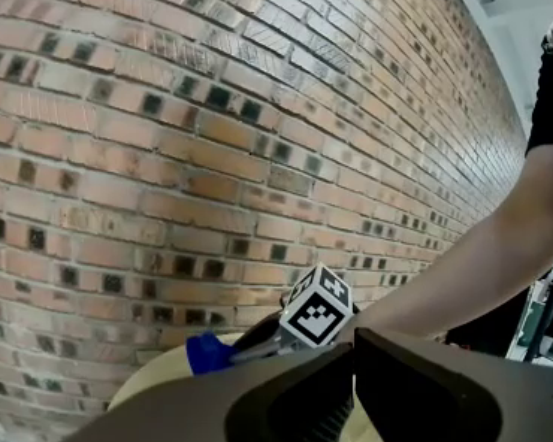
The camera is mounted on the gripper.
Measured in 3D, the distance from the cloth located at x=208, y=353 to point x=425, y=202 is 0.910 m.
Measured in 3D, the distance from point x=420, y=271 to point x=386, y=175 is 0.533 m.
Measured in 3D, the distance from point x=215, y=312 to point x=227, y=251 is 0.157 m.
